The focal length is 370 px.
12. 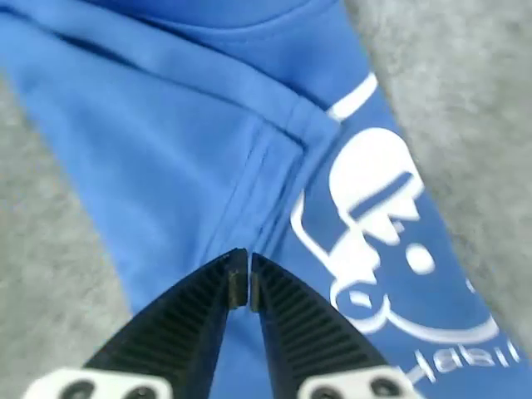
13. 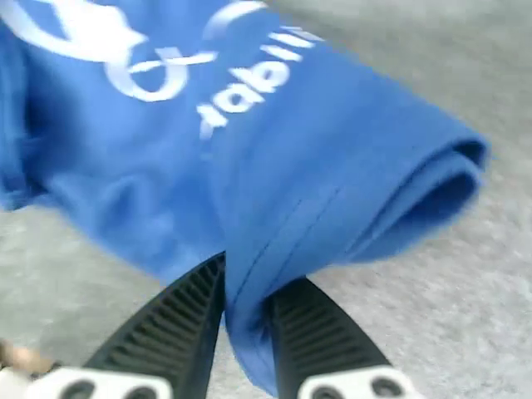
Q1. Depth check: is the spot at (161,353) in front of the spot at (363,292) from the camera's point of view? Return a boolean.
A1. true

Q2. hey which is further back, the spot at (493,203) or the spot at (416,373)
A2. spot at (416,373)

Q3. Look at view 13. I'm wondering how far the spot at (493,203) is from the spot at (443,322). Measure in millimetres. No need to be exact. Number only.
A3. 85

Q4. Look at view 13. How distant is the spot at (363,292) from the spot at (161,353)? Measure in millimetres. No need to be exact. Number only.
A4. 169

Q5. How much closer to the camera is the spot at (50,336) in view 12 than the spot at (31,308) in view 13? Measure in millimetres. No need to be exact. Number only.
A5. 36

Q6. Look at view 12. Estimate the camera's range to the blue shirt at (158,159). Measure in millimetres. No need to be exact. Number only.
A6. 147

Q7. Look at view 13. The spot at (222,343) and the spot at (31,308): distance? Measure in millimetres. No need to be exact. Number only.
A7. 122

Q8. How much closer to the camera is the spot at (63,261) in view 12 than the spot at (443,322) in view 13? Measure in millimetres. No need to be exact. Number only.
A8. 65

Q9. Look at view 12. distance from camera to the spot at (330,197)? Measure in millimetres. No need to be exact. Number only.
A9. 152

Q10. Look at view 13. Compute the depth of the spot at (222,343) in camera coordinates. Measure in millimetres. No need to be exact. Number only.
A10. 248

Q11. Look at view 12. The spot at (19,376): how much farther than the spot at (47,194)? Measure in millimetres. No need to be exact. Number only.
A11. 48

